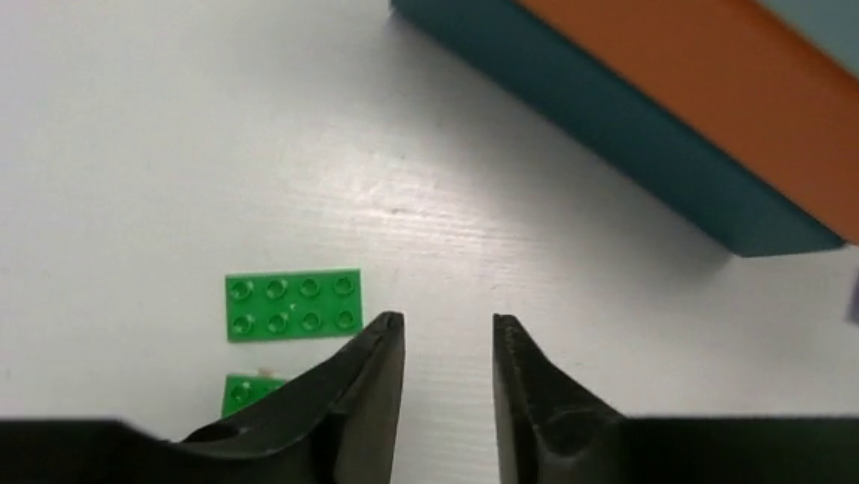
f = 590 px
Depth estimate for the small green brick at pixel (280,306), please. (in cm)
29.1 centimetres from the camera.
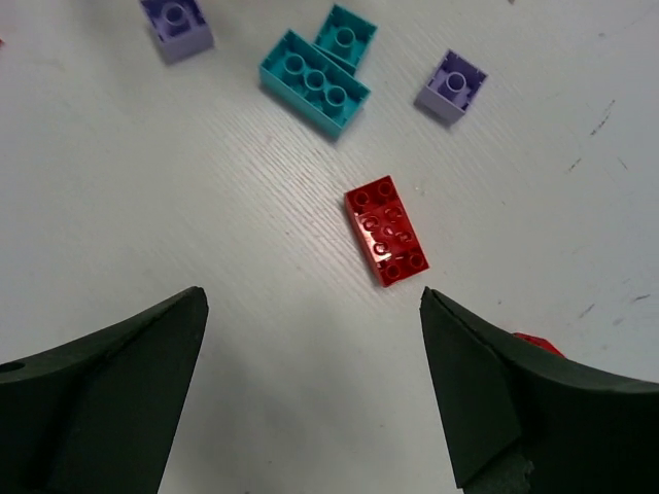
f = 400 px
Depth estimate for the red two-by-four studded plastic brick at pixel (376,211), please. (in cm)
25.0 centimetres from the camera.
